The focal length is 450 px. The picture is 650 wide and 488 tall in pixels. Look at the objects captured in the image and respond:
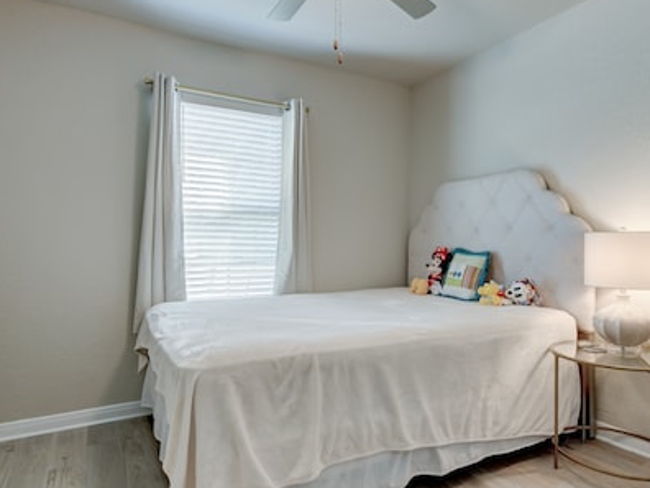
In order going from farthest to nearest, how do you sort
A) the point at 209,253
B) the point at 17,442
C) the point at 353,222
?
the point at 353,222
the point at 209,253
the point at 17,442

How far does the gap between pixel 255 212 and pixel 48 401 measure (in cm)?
171

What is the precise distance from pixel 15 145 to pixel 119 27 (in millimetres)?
956

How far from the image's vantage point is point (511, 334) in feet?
7.11

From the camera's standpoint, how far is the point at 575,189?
8.55 ft

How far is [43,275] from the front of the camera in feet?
8.94

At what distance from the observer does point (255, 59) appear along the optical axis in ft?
11.0

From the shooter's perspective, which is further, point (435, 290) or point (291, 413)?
point (435, 290)

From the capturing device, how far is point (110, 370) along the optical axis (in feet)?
9.41

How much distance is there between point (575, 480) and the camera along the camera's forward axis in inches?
79.5

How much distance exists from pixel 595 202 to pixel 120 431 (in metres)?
3.03

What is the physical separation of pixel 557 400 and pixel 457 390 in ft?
1.93

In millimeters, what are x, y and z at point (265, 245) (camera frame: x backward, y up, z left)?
(-3382, -14, 434)

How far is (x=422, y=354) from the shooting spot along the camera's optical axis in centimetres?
193

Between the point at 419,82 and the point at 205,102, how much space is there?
1.85 m

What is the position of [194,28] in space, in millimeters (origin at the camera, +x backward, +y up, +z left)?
(-2993, 1389, 834)

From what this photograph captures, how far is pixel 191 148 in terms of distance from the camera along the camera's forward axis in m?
3.13

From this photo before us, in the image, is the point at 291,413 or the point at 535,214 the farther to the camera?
the point at 535,214

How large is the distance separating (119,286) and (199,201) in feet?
2.46

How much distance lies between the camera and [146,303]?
286 centimetres

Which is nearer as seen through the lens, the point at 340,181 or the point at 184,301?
the point at 184,301

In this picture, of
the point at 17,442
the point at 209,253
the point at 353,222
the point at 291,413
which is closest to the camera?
the point at 291,413

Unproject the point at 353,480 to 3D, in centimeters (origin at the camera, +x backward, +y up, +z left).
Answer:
(-179, -94, -12)
